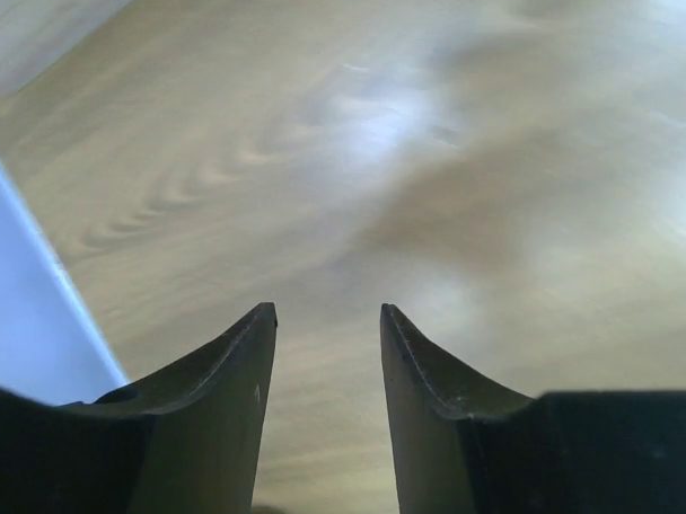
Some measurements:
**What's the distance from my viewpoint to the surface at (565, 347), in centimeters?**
Maybe 18 centimeters.

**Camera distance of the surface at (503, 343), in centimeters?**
About 19 centimeters.

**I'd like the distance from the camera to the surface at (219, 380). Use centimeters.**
Roughly 8 centimeters from the viewpoint.

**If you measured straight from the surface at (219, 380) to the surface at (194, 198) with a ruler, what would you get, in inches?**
~6 inches

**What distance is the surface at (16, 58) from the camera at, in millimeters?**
The surface at (16, 58) sits about 196 millimeters away.

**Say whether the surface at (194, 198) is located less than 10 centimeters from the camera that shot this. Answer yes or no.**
no

